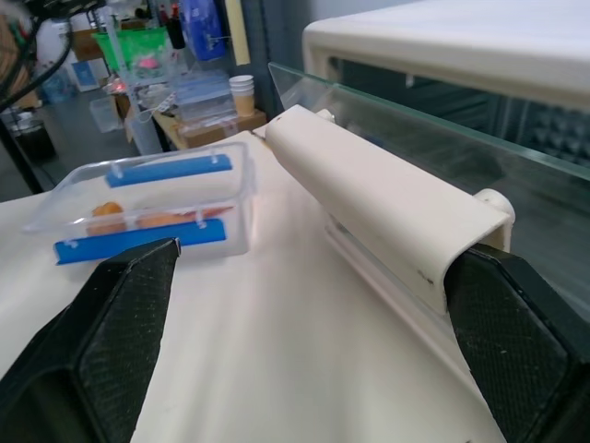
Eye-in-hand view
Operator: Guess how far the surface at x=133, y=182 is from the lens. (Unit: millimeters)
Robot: 413 mm.
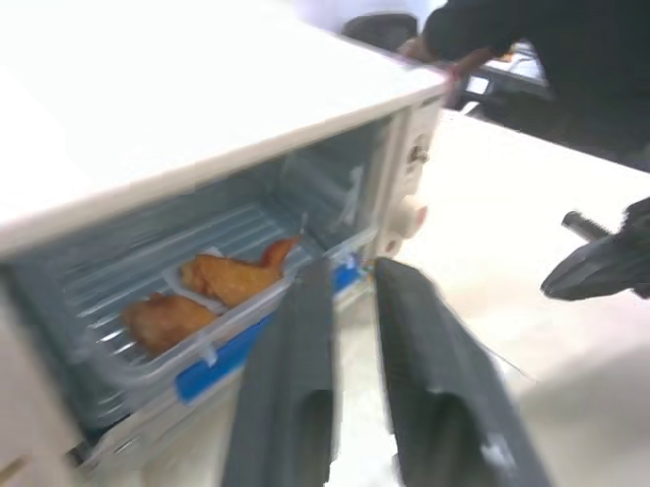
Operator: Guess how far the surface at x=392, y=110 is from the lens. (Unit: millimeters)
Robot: 234 mm.
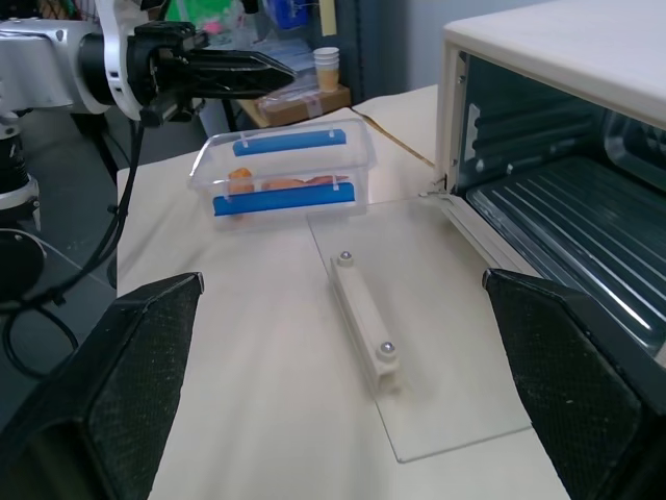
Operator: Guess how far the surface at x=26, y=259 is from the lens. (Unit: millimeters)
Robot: 352 mm.
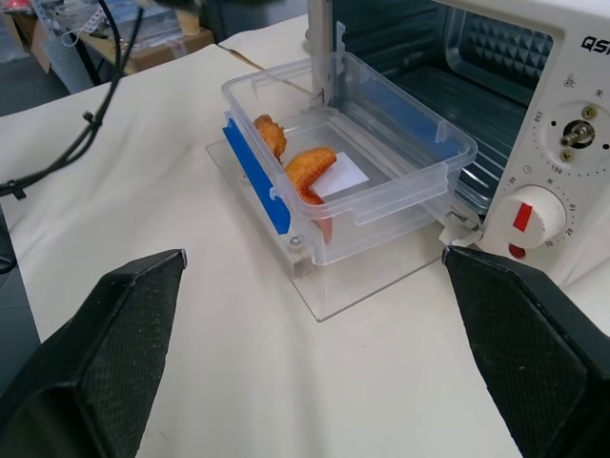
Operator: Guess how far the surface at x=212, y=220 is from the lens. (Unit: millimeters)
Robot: 364 mm.
